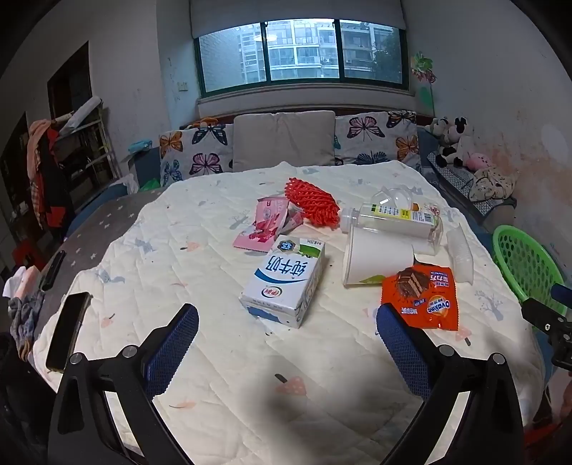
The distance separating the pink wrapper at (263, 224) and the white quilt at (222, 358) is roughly 22.6 centimeters.
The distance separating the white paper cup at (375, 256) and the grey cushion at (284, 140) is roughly 106.2 centimeters.
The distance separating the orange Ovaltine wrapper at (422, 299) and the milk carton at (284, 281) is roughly 16.6 centimeters.
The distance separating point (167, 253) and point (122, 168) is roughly 166.0 centimeters.
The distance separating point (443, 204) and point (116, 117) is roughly 215.4 centimeters.
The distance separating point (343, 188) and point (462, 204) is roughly 98.2 centimeters.
